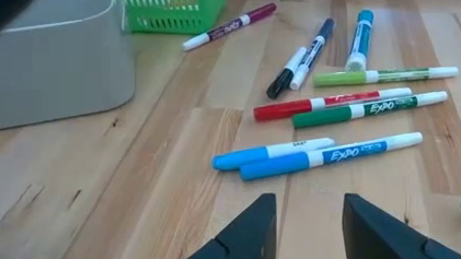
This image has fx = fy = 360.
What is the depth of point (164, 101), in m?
0.314
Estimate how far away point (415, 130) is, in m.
0.284
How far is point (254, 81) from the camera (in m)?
0.337
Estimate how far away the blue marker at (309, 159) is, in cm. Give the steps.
True size ≈ 13.9 cm
Opposite edges: (241, 173), (422, 137)
Apparent size = √((422 − 241)² + (173 − 137)²) = 185 px
Distance from the camera = focal length × true size ÷ apparent size = 360 × 13.9 ÷ 185 = 27.0 cm
